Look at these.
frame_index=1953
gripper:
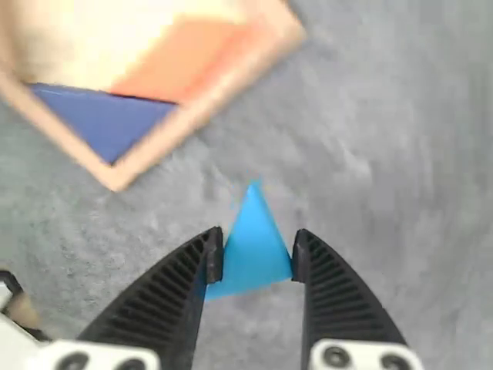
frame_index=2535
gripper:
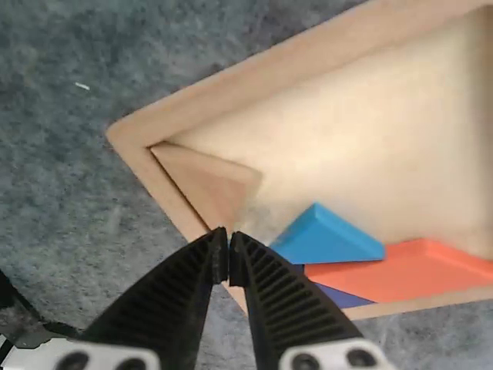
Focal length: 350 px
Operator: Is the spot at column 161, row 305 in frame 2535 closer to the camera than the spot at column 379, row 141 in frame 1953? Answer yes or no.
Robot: Yes
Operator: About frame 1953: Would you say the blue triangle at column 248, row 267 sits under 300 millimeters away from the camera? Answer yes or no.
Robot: Yes
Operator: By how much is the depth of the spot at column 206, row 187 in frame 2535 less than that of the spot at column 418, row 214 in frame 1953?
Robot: 72 millimeters
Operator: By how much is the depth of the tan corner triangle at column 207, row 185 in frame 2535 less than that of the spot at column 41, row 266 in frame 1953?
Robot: 84 millimeters
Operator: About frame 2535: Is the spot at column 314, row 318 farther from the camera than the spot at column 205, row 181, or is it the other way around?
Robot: The spot at column 205, row 181
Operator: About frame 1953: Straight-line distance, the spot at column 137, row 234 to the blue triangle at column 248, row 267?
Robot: Approximately 102 millimeters
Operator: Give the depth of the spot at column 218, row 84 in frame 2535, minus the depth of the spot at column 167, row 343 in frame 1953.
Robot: 24 millimeters
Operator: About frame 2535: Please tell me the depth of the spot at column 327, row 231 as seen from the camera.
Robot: Approximately 128 millimeters
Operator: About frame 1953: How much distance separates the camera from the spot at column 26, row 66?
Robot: Approximately 158 millimeters
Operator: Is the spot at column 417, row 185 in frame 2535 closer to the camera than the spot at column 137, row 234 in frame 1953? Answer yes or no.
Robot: Yes
